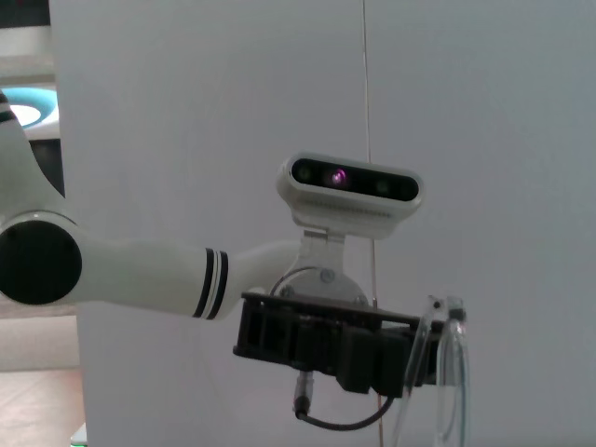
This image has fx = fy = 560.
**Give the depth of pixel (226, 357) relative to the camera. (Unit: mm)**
Roughly 749 millimetres

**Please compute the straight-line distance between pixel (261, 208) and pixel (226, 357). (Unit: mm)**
Roughly 203 millimetres

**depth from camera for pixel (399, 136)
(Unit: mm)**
Roughly 724 millimetres

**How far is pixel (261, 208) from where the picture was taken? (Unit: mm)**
Roughly 738 millimetres

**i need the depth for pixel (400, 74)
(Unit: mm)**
Roughly 718 millimetres

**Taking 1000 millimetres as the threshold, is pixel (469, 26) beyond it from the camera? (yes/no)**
No

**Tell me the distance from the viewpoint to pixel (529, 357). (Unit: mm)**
Roughly 728 millimetres

